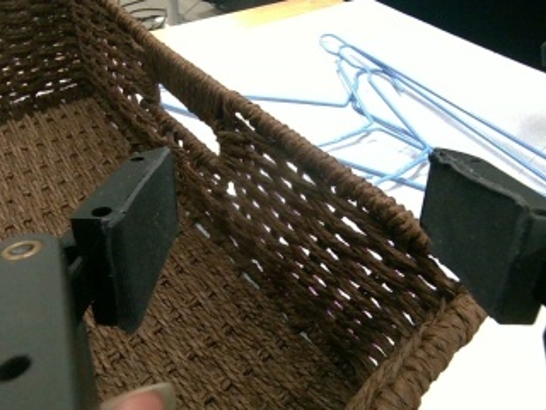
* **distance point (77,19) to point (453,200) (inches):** 13.6
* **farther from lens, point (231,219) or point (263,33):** point (263,33)
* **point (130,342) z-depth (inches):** 8.2
